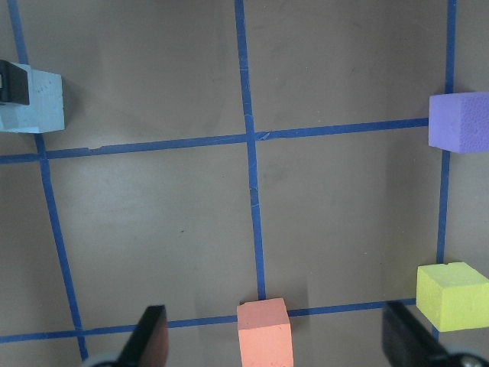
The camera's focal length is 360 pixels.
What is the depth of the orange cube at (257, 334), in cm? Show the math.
True span ≈ 6.1 cm
Opposite edges: (238, 336), (291, 331)
Apparent span = √((291 - 238)² + (336 - 331)²) = 53 px
Depth = focal length × true span / apparent span = 360 × 6.1 / 53 = 41.4 cm
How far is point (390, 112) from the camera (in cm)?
41.5
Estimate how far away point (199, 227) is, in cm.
43.9
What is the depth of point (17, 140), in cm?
40.7
